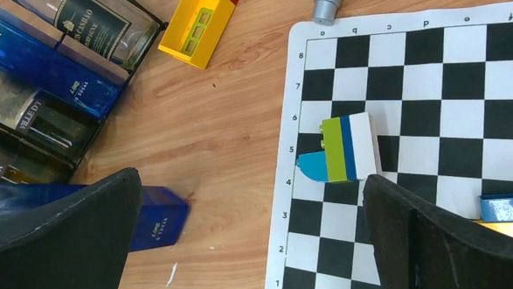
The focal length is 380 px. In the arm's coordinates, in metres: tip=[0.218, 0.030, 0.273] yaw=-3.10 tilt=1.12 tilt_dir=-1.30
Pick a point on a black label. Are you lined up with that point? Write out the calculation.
Black label: pixel (87, 20)
Going straight down, the gripper lands at: (374, 193)
Error right in the picture ≈ -0.320 m
Error up in the picture ≈ 0.219 m
Picture right, in the arm's axes = (cos(yaw), sin(yaw)) = (cos(-3.10), sin(-3.10)) = (-0.999, -0.042)
Picture up, in the arm's axes = (-sin(yaw), cos(yaw)) = (0.042, -0.999)
Move = error right × picture right + error up × picture up = -0.320 × (-0.999, -0.042) + 0.219 × (0.042, -0.999) = (0.329, -0.205) m
Goal = tip + move = (0.218, 0.030) + (0.329, -0.205) = (0.547, -0.175) m
Length of the move = √(0.329² + (-0.205)²) = 0.388 m
Lined up (within 0.02 m)? 0.388 ≥ 0.02, so no
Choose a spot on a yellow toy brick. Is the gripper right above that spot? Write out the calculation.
Yellow toy brick: pixel (198, 24)
Going straight down, the gripper lands at: (374, 193)
Error right in the picture ≈ -0.223 m
Error up in the picture ≈ 0.236 m
Picture right, in the arm's axes = (cos(yaw), sin(yaw)) = (cos(-3.10), sin(-3.10)) = (-0.999, -0.042)
Picture up, in the arm's axes = (-sin(yaw), cos(yaw)) = (0.042, -0.999)
Move = error right × picture right + error up × picture up = -0.223 × (-0.999, -0.042) + 0.236 × (0.042, -0.999) = (0.233, -0.226) m
Goal = tip + move = (0.218, 0.030) + (0.233, -0.226) = (0.451, -0.196) m
Length of the move = √(0.233² + (-0.226)²) = 0.325 m
Lined up (within 0.02 m)? 0.325 ≥ 0.02, so no
